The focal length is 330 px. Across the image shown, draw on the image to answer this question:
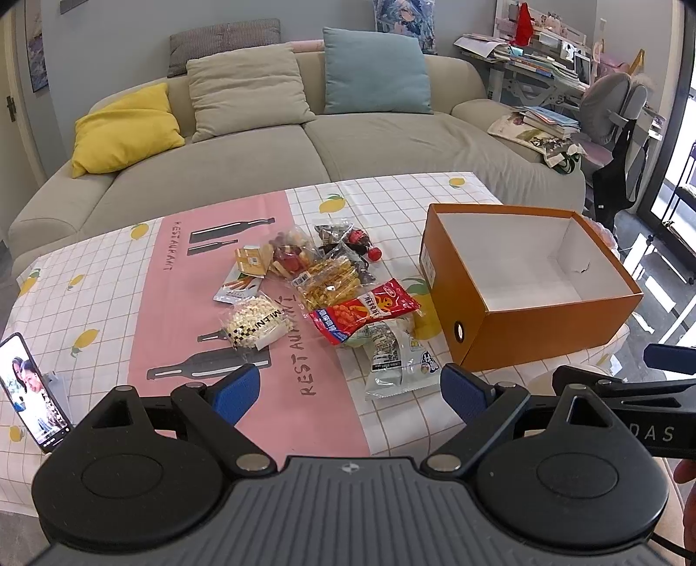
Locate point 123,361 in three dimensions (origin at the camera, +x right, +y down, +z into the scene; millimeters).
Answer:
(-326, 101, 378)

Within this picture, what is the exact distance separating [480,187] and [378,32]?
94.9cm

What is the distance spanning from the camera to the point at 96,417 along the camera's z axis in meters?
0.065

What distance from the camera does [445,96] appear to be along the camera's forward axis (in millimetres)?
1302

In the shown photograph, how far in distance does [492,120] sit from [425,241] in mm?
1072

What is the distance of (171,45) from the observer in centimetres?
94.7

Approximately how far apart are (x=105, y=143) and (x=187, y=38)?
1.995 ft

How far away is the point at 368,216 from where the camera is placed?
63.0 centimetres

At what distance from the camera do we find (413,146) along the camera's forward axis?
0.893 m

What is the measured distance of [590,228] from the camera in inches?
17.28

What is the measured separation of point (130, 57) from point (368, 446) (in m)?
1.704

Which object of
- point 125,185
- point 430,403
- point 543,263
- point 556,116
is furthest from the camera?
point 556,116

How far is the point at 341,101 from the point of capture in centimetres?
112.1

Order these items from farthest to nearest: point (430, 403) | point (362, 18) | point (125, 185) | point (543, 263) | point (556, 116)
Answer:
point (362, 18)
point (556, 116)
point (125, 185)
point (543, 263)
point (430, 403)

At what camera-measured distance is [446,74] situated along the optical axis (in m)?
1.256

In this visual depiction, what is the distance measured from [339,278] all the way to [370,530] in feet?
1.331

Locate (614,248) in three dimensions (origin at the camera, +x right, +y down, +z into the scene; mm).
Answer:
(949, -153, 870)

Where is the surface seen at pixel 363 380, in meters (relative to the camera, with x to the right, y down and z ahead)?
(0.017, 0.106, 0.379)

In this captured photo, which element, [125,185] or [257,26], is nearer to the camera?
[125,185]

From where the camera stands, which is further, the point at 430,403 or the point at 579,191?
the point at 579,191

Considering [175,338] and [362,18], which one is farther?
[362,18]

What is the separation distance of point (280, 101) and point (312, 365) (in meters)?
1.008

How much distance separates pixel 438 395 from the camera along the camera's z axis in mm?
362
